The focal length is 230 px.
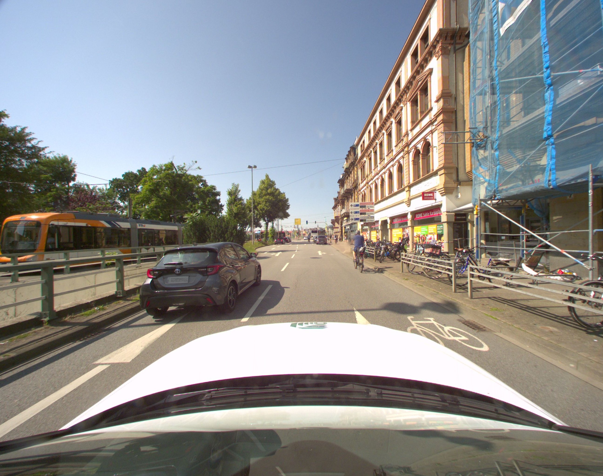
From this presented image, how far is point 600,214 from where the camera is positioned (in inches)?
251

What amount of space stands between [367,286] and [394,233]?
16608 millimetres

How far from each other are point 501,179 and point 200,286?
9.19m

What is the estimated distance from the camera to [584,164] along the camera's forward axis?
195 inches

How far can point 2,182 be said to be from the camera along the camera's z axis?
16.5 meters

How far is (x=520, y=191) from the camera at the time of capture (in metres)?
6.60

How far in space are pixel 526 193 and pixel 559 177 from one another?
3.23ft

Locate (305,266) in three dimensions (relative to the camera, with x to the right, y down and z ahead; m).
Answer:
(0.00, 1.42, 10.94)

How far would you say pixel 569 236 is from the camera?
22.8 ft

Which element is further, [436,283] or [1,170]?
[1,170]

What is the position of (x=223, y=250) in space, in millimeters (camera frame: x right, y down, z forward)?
(-1870, 310, 5147)

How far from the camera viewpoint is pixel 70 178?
4185 cm

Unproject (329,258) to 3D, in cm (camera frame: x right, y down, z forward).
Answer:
(159, 142, 1507)

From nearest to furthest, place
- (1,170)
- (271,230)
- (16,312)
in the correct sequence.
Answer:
(16,312) → (1,170) → (271,230)

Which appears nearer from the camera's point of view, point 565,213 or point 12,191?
point 565,213

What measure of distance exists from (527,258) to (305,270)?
8.02m

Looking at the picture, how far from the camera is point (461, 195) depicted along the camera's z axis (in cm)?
1287

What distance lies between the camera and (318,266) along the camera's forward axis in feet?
36.3

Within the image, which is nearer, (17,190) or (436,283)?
(436,283)

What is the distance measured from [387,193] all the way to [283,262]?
1503 centimetres

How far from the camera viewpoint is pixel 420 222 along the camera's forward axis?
1781cm

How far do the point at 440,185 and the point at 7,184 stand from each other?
30.8 metres

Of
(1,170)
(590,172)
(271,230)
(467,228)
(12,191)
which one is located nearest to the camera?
(590,172)
